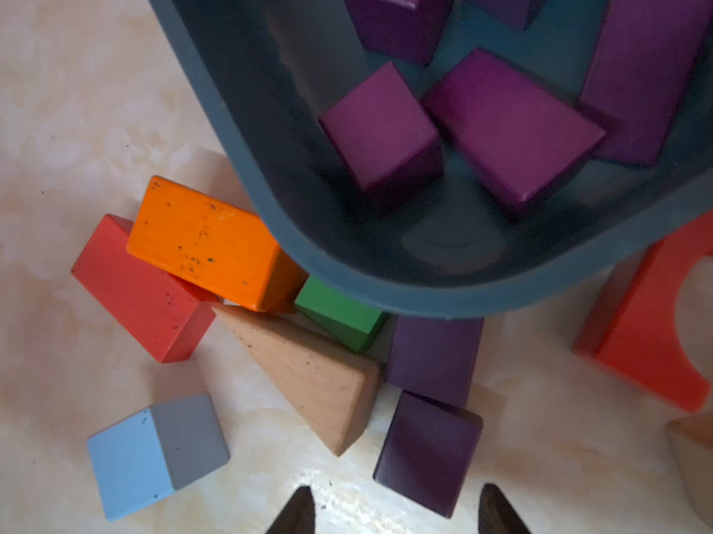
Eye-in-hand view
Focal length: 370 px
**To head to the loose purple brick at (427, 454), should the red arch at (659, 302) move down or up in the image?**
down

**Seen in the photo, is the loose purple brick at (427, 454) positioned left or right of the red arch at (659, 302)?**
left

